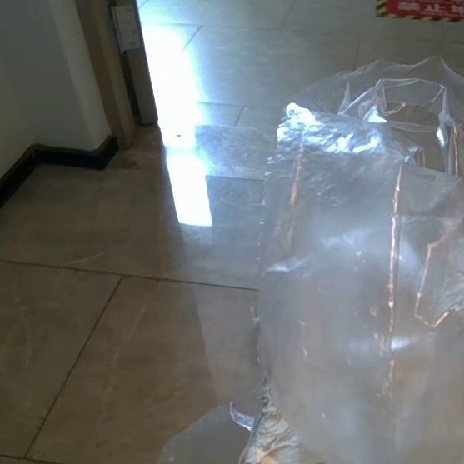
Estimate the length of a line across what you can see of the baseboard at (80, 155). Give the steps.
True size ≈ 19.9 cm
Opposite edges: (37, 161), (116, 151)
Size in pixels = √((116 - 37)² + (161 - 151)²) = 80 px
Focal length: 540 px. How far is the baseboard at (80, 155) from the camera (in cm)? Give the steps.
Depth = focal length · true size / size in pixels = 540 · 19.9 / 80 = 134.3 cm
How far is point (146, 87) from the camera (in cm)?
141.7
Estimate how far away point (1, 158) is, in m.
1.241
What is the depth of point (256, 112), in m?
1.584
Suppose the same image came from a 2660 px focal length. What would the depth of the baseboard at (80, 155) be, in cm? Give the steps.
Depth = focal length · true size / size in pixels = 2660 · 19.9 / 80 = 661.7 cm
